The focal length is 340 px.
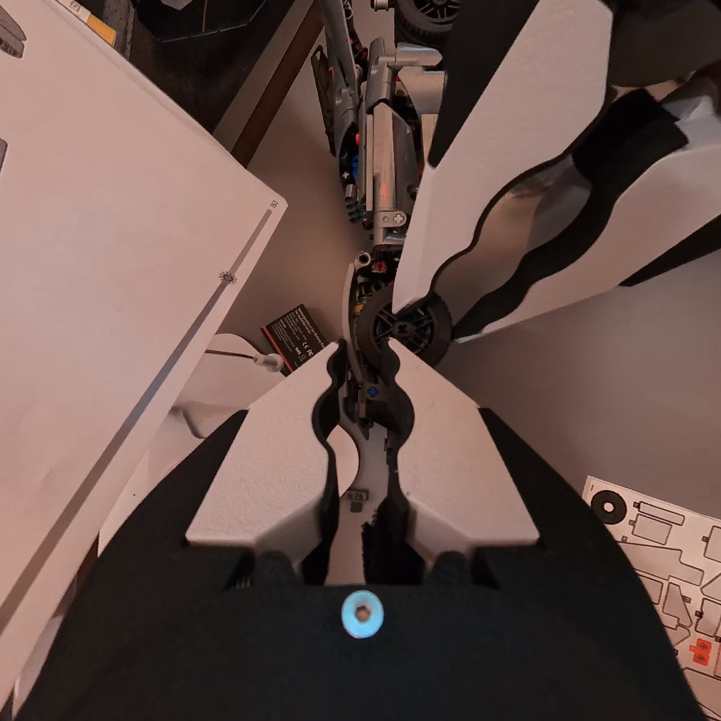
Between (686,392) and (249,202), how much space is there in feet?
1.047

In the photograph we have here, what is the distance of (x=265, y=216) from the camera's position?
160mm

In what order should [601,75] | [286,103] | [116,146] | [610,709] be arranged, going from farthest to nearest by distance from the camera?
1. [286,103]
2. [116,146]
3. [601,75]
4. [610,709]

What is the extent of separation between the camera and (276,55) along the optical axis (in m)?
0.320

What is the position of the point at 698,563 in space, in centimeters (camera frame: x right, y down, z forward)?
(24.0, 14.5, 23.0)

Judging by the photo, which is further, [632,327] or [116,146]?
[632,327]

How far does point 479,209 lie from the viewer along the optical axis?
99 millimetres

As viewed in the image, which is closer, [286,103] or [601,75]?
[601,75]

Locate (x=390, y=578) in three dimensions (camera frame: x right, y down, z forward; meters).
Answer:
(0.023, 0.164, 0.245)

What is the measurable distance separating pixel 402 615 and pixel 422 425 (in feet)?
0.152

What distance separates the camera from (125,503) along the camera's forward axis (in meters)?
0.271

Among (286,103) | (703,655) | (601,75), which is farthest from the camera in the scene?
(286,103)

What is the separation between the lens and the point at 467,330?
14.1cm

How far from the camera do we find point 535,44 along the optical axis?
0.073m

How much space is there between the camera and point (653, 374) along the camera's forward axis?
0.826 ft

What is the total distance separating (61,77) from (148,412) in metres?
0.127

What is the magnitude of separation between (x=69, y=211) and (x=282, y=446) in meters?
0.100

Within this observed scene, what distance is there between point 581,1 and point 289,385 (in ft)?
0.345

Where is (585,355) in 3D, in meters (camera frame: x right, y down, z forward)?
(0.173, -0.003, 0.258)

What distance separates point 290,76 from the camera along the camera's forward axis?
31.6 centimetres

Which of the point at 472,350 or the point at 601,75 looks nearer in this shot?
the point at 601,75

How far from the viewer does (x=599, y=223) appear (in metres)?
0.099

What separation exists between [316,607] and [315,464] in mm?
32
